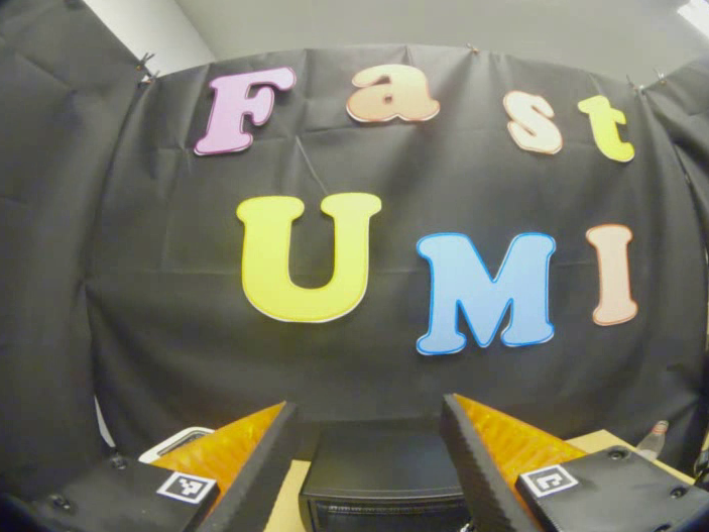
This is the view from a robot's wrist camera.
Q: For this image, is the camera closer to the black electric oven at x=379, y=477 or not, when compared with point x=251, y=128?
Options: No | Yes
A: Yes
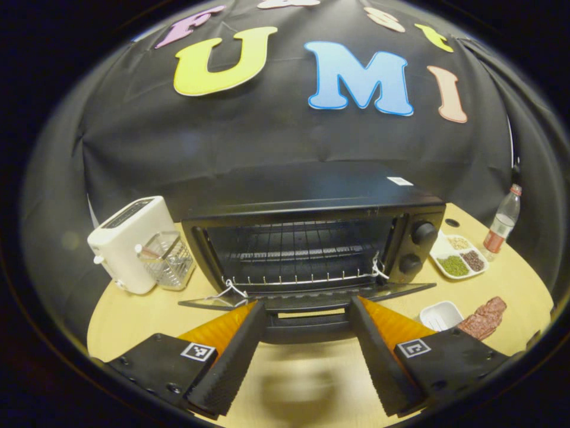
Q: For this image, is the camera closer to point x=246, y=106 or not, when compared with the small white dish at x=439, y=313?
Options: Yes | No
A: No
